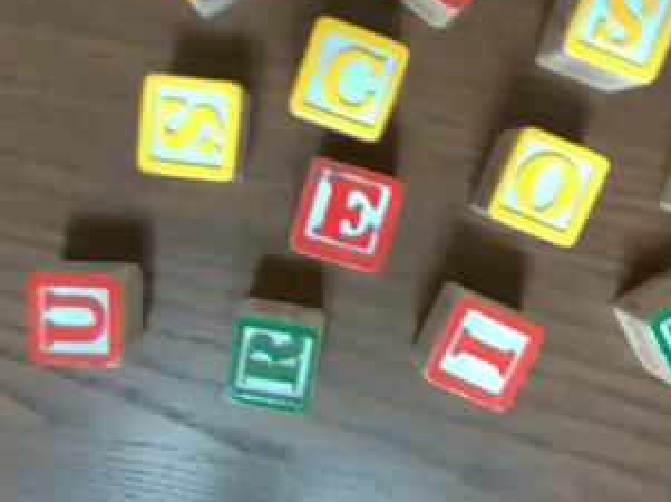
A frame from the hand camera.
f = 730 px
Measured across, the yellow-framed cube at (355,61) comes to three centimetres.
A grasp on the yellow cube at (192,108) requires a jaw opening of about three centimetres.
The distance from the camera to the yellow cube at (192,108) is twenty-two centimetres.
